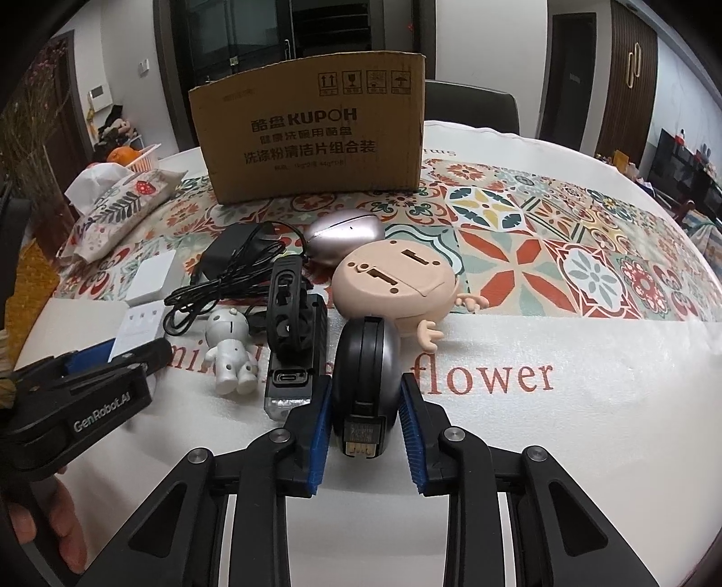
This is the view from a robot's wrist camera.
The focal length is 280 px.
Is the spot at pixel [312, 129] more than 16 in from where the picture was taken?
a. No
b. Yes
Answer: a
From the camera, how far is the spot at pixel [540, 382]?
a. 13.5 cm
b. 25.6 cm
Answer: a
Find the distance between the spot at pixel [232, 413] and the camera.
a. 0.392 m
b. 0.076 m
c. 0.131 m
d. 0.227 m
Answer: c
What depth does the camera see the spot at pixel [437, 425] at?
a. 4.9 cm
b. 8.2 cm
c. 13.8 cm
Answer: b
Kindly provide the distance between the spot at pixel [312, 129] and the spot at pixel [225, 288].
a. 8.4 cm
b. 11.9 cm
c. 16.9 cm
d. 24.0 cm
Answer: c
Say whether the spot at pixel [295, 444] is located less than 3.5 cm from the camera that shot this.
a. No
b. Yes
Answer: a
